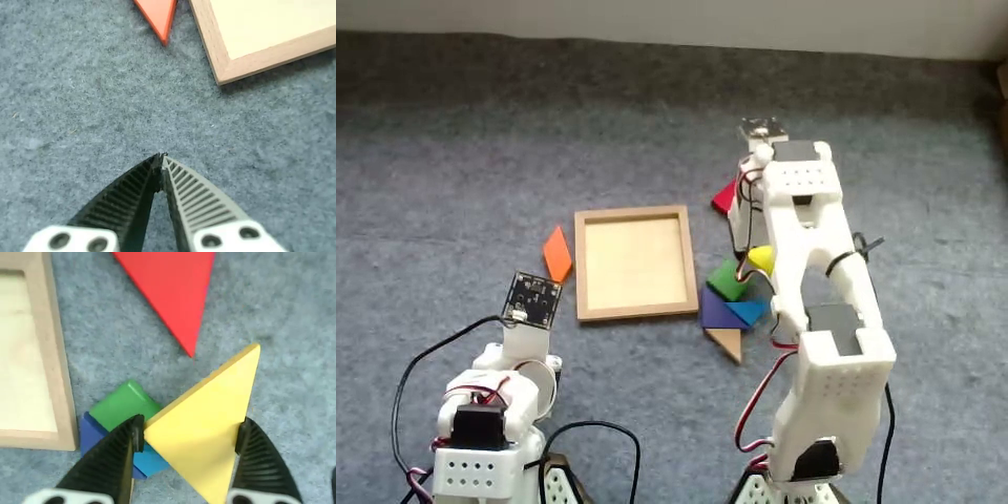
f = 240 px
From where the camera sits, does the red triangle at column 174, row 288 lie nearer than point column 268, row 343? (yes/no)
Yes
At what distance from the camera does point column 181, row 360 appear?
13.6 cm
Please tell me whether point column 180, row 284 or point column 121, row 355 is farther from the camera.
Point column 121, row 355
Does the yellow triangle at column 204, row 426 fall at a range of less than 8 cm from the camera? (yes/no)
No
how far is the yellow triangle at column 204, row 426 from point column 121, row 355 in real life
6.1 cm
Of the two, point column 47, row 442 and point column 179, row 265, which is closest to the camera?
Point column 179, row 265
